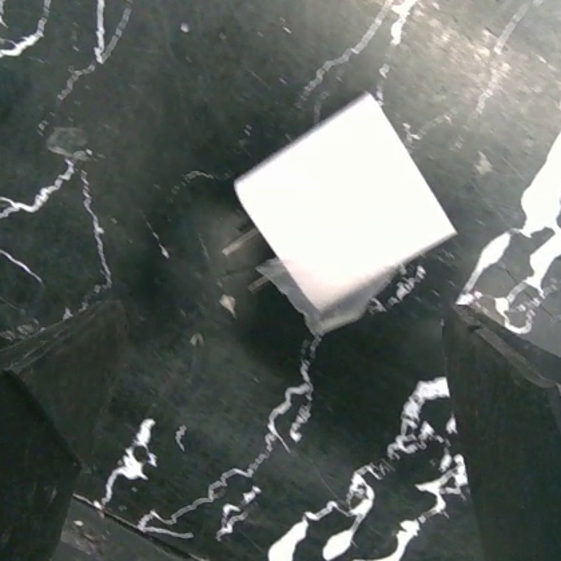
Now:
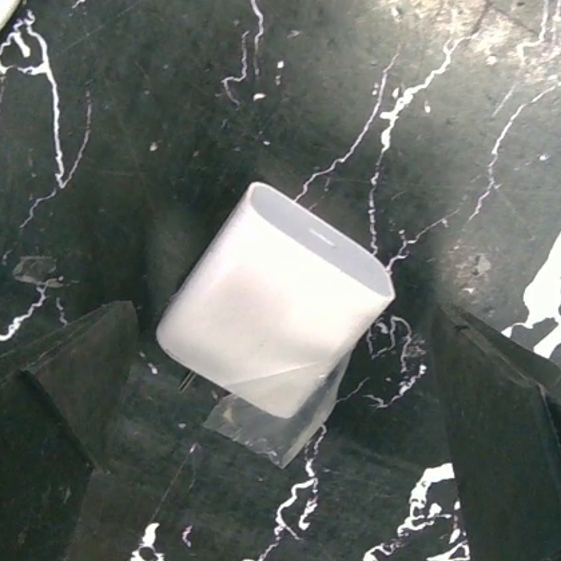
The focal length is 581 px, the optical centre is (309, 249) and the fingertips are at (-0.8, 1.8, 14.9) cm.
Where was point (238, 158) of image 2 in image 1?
[260, 43]
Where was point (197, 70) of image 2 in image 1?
out of view
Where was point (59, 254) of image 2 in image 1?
[90, 127]
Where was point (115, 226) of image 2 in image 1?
[143, 102]
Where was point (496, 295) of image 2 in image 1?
[495, 198]
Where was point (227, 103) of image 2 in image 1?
out of view
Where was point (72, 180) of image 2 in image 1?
[109, 56]
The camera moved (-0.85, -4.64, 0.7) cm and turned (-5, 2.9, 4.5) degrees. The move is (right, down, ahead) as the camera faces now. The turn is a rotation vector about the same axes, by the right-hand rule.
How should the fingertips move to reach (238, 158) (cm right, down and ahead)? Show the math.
Same point in image 1: (260, 43)
Lens distortion: small
Corrected for the turn = (260, 43) rotated by (5, -2.9, -4.5) degrees = (209, -12)
Parallax in y = -12 - 158 = -170 px
Pixels from centre = -12 - 249 = -261 px
Depth = (focal length · move down - pixels from centre · move ahead) / parallax = (581 · (-4.64) - (-261) · 0.7) / (-170) = (-2695.84 - (-182.7)) / (-170) = -2513.14 / (-170) = 14.8 cm
Right of the camera = (x - centre x) · depth / focal length = (238 - 309) · 14.8 / 581 = -1.8 cm
Down from the camera = (y - centre y) · depth / focal length = (158 - 249) · 14.8 / 581 = -2.3 cm
From the fingertips = (right, down, depth) - fingertips = (-1.8, -2.3, 14.8) - (-0.8, 1.8, 14.9) = (-1.0, -4.1, -0.1) cm
If I closed now, would that point be between the fingertips? no
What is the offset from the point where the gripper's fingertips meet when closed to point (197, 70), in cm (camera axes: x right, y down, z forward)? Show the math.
Same point in image 1: out of view, so can't triangulate
Estimated depth ≈ 13.9 cm
Right of the camera = (x - centre x) · depth / focal length = (197 - 309) · 13.9 / 581 = -2.7 cm
Down from the camera = (y - centre y) · depth / focal length = (70 - 249) · 13.9 / 581 = -4.3 cm
From the fingertips = (right, down, depth) - fingertips = (-2.7, -4.3, 13.9) - (-0.8, 1.8, 14.9) = (-1.9, -6.1, -1.0) cm
If I closed now, would that point be between the fingertips? no
